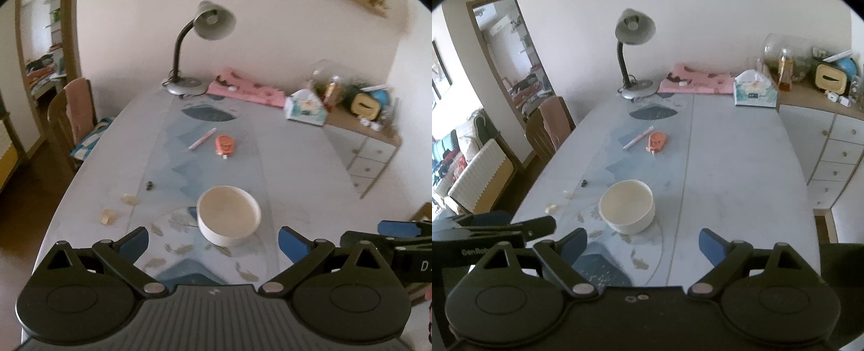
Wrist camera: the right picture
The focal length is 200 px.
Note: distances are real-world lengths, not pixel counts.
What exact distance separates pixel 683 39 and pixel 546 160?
99.2 cm

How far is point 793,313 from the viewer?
0.117 ft

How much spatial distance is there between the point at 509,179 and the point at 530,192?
1.561 meters

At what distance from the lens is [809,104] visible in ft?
1.798

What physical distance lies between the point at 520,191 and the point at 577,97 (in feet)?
4.004

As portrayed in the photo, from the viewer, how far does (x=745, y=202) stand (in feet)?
1.298

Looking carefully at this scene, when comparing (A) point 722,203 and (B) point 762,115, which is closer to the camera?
(A) point 722,203

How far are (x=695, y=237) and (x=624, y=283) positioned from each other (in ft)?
0.535

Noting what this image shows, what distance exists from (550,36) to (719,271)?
1354 millimetres

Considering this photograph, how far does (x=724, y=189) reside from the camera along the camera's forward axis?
431 millimetres

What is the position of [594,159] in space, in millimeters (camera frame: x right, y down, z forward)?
(-152, -74, 609)

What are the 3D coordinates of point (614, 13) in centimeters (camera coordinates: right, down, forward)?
(-14.5, -85.4, 73.2)

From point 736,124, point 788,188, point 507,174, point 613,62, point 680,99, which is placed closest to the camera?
point 788,188

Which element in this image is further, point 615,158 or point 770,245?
point 615,158

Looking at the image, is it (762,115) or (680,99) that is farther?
(680,99)

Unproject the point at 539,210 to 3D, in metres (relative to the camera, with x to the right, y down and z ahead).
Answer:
(-0.298, 0.078, 0.518)

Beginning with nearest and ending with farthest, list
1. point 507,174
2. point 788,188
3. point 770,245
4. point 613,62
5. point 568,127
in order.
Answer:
point 770,245 < point 788,188 < point 613,62 < point 568,127 < point 507,174

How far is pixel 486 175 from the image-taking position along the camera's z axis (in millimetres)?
1471

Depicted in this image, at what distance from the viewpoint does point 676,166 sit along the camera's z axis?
511 mm

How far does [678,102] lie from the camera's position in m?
0.739

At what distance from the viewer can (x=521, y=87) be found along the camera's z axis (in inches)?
121.27

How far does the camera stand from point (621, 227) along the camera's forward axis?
376 millimetres

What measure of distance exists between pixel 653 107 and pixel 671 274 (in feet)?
2.030
